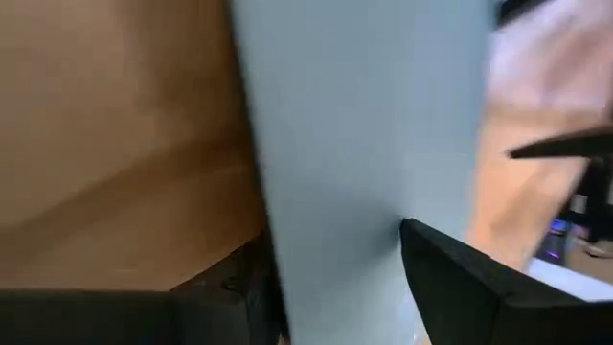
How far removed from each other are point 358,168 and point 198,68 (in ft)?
0.17

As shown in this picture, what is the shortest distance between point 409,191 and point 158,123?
0.277ft

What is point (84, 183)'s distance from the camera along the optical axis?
6.6 centimetres

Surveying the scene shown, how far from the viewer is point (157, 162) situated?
0.07 meters

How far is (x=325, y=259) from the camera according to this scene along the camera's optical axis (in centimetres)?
9.0

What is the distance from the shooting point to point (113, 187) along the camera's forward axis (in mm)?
70

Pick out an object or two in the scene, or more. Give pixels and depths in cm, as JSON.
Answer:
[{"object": "cover", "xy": [364, 125], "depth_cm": 9.1}]

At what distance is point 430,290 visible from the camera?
0.239ft

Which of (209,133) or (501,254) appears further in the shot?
(501,254)

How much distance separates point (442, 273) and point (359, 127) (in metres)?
0.04

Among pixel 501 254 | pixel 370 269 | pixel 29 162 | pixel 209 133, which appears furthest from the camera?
pixel 501 254

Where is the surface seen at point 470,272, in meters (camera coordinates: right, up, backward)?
(0.033, -0.020, -0.064)

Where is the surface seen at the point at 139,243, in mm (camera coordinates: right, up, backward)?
(-42, -17, -76)

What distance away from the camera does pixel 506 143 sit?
21.6 centimetres

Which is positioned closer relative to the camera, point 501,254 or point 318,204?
point 318,204

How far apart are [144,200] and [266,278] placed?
0.116 feet

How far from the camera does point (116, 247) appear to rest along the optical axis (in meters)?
0.07

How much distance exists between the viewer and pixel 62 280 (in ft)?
0.22
